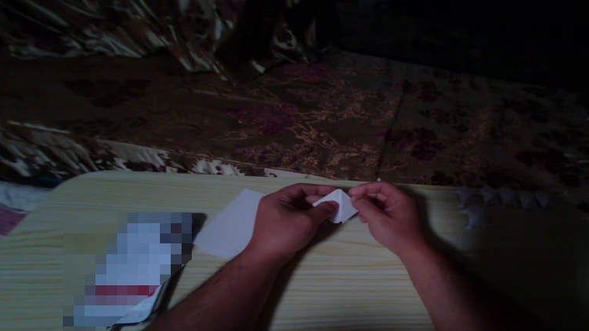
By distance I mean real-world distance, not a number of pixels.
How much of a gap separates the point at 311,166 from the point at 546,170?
714 mm

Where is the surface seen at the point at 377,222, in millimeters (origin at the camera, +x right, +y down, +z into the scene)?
(86, 80, 246)

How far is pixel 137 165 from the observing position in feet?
2.895

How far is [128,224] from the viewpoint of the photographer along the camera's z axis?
1.054 feet

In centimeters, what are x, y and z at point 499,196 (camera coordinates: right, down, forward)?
(32.8, 5.7, 32.9)

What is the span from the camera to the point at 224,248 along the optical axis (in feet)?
1.058

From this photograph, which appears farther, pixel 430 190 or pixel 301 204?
pixel 430 190

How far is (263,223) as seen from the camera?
0.270 metres

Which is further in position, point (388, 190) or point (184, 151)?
point (184, 151)

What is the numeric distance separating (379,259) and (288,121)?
2.206ft

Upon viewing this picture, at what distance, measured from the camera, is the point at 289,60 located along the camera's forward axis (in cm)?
114.5

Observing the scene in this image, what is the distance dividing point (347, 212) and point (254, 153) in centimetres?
48.5

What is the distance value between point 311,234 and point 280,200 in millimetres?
60

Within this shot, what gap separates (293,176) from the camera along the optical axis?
26.36 inches

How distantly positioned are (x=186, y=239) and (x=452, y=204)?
1.226ft

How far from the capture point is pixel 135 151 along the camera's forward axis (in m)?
0.802

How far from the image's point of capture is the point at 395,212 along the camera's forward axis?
0.249m

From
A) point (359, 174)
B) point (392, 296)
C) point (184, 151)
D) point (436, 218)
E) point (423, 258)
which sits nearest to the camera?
point (423, 258)

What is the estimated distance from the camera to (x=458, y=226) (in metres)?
0.295

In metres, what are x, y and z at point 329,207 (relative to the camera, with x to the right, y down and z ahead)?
(0.039, 0.064, 0.286)

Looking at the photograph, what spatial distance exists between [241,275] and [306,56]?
3.734ft

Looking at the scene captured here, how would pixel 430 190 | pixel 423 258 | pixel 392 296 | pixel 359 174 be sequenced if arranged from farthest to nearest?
pixel 359 174 > pixel 430 190 > pixel 392 296 > pixel 423 258

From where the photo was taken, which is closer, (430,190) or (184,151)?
(430,190)
